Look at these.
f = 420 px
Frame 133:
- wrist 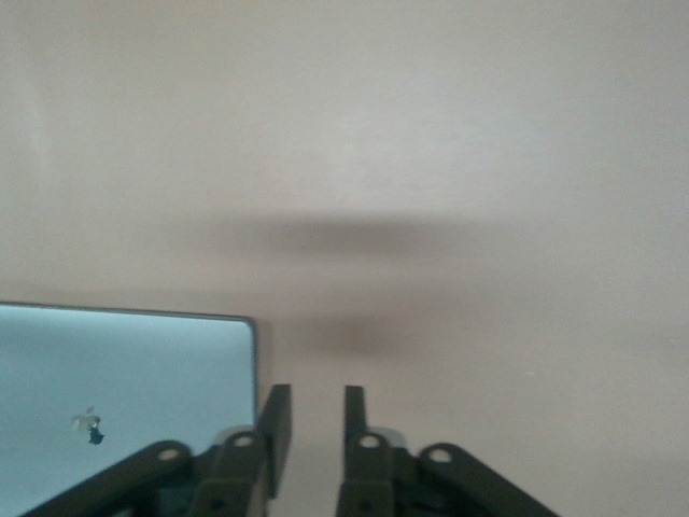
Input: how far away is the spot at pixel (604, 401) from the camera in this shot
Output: 334mm
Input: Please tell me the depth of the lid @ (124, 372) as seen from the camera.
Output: 356mm
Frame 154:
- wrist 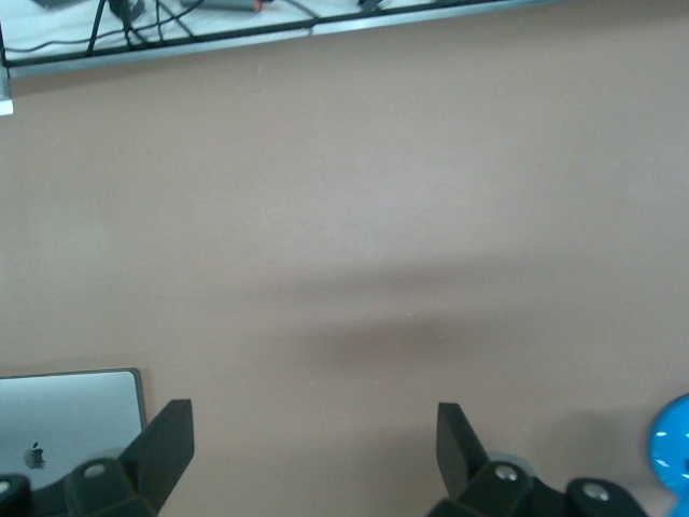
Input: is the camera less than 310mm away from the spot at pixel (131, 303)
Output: no
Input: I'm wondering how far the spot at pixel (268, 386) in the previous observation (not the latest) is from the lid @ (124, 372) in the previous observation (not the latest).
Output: 125mm
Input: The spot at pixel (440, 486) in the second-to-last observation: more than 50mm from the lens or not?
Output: yes
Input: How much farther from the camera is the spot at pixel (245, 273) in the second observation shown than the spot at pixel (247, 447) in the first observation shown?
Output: 407mm
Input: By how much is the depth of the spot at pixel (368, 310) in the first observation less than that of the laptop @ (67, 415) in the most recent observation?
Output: 203mm
